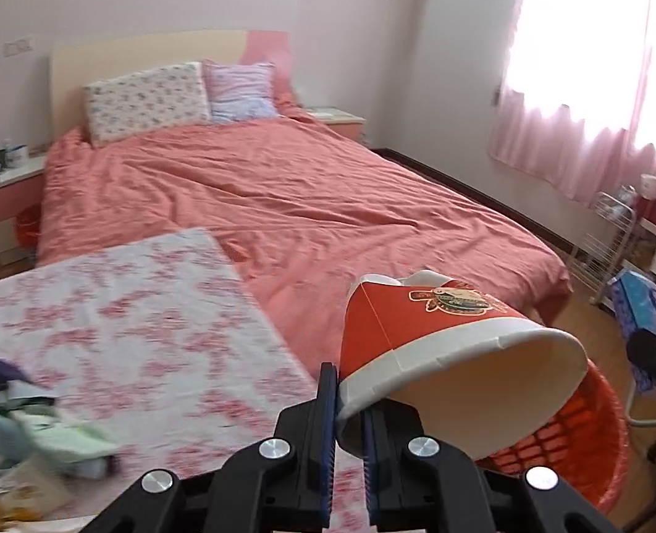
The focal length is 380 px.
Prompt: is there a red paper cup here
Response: Yep.

